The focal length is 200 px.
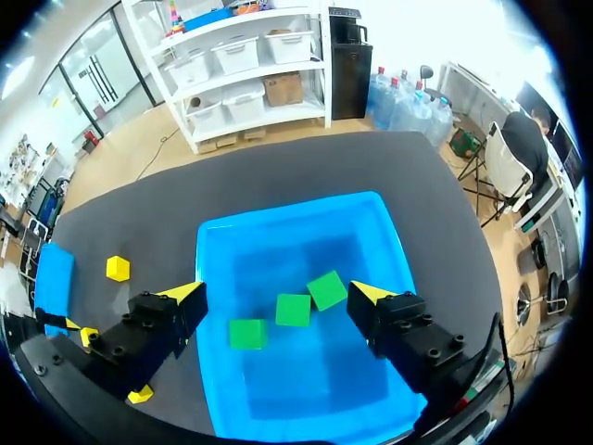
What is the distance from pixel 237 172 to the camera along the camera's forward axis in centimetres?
29.6

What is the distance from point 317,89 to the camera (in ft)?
4.62

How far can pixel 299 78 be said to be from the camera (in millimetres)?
1164

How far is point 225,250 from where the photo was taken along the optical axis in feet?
0.66

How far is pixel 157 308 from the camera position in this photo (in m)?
0.06

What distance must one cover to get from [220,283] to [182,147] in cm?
175.8

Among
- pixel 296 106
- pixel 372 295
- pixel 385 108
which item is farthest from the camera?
pixel 296 106

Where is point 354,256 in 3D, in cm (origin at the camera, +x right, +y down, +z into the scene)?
(7.5, 4.3, 20.1)

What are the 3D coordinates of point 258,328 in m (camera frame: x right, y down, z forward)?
(-0.025, 0.103, 0.159)

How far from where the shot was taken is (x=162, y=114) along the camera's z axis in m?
2.09

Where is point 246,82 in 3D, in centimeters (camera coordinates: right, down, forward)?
(-29.9, -103.4, 122.7)

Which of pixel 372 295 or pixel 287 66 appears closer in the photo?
pixel 372 295

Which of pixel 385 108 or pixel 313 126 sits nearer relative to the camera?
pixel 385 108

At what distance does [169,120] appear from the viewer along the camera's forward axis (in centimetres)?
193.0

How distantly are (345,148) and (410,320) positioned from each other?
11.16 inches

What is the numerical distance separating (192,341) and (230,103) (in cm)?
136.9

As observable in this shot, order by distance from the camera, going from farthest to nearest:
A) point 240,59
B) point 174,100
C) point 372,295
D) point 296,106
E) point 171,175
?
point 296,106, point 174,100, point 240,59, point 171,175, point 372,295

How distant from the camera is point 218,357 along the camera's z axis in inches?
5.11

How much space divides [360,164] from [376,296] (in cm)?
23.5

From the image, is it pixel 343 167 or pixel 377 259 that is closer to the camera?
pixel 377 259

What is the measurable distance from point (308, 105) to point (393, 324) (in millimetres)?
1581

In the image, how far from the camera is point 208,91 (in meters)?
1.10

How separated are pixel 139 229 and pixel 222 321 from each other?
0.771 ft
